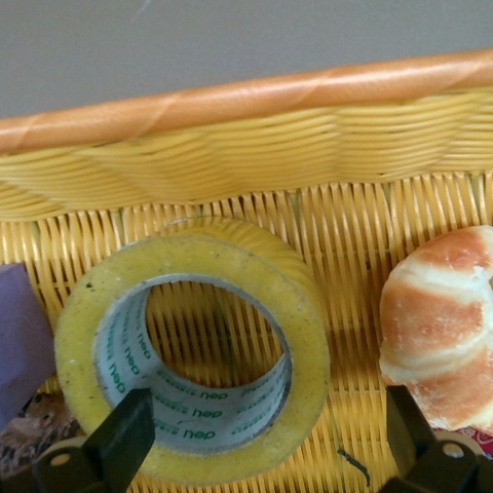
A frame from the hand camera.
1. How far should you strafe to line up with the croissant toy at 459,329? Answer in a sentence.
To be in line with the croissant toy at 459,329, the fingertips should slide 0.076 metres right.
2. What is the up/down distance the TCP must travel in the tool frame to align with the croissant toy at 459,329? Answer in a sentence.
To bring the jaws onto the croissant toy at 459,329 vertically in the wrist view, the gripper should travel 0.028 metres up.
